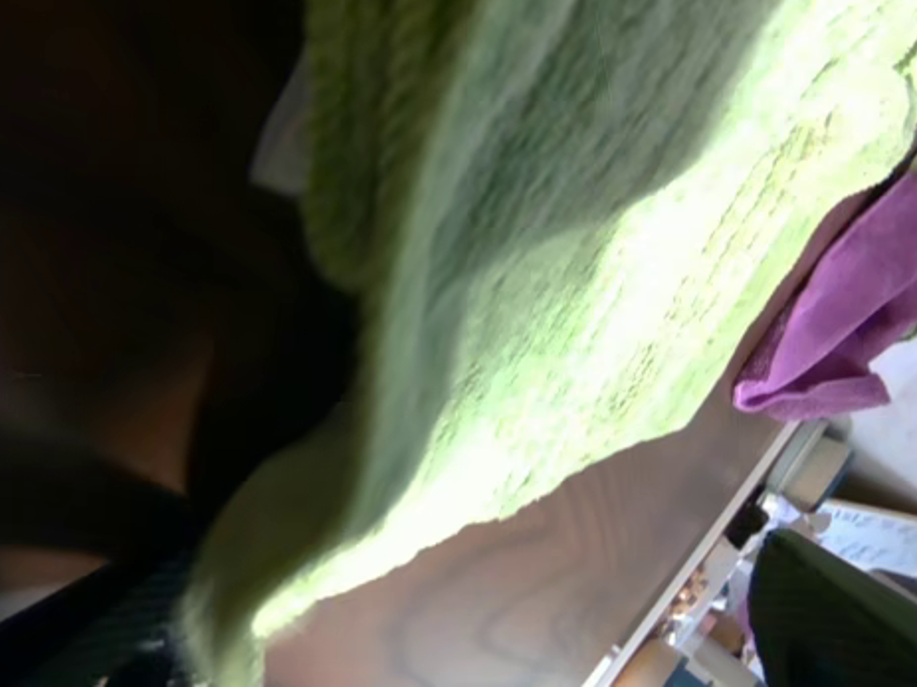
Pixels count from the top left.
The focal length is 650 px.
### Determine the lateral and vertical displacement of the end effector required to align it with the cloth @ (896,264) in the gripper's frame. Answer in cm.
25.8 cm to the right, then 6.1 cm down

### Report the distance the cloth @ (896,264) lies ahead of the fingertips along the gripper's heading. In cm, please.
29.6 cm

